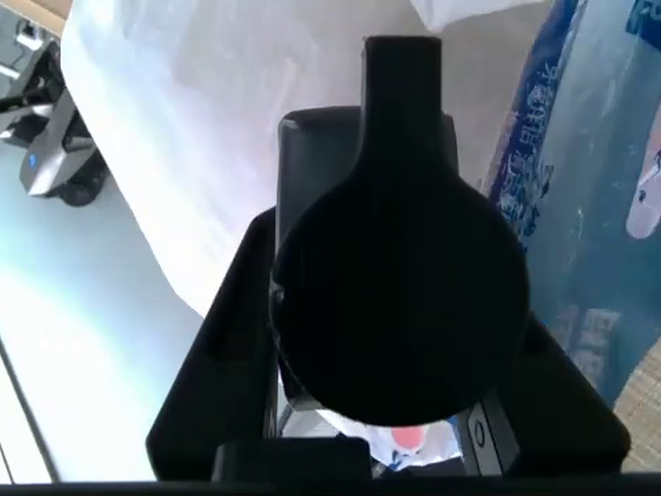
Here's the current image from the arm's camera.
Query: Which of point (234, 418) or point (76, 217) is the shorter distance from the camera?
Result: Point (234, 418).
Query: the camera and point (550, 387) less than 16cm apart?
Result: Yes.
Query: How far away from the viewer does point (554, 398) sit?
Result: Approximately 7.8cm.
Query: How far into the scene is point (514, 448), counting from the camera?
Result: Approximately 7.2cm.
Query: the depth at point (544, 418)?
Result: Approximately 7.5cm.
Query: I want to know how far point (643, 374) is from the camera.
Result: Approximately 19.6cm.
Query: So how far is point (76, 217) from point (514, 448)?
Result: Approximately 209.6cm.
